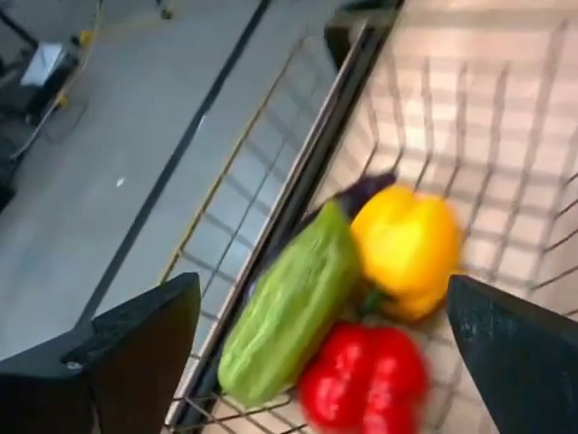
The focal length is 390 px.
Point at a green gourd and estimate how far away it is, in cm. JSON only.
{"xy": [289, 300], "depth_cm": 21.6}
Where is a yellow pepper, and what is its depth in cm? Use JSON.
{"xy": [403, 246], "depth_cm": 24.4}
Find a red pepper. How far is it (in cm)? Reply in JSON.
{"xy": [367, 374], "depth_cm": 21.5}
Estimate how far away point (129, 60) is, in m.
2.17
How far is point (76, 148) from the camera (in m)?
2.00
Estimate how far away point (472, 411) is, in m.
0.25
